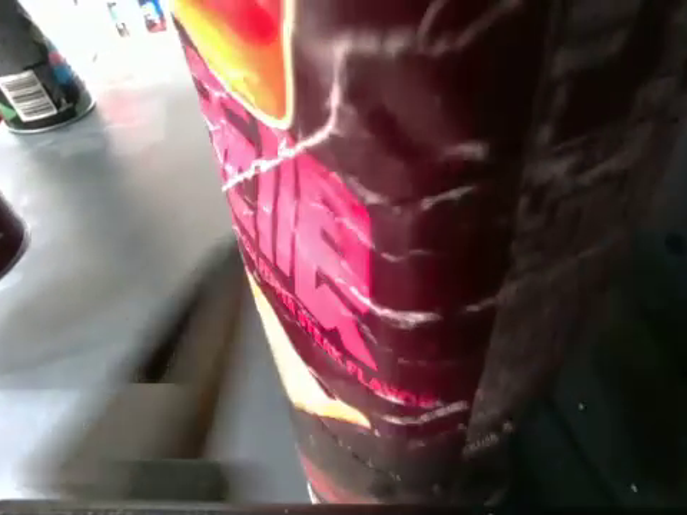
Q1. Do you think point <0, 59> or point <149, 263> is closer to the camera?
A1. point <149, 263>

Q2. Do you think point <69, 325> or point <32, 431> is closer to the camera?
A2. point <32, 431>

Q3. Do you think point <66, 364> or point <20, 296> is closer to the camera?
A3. point <66, 364>

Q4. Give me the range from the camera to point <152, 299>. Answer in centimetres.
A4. 23.4

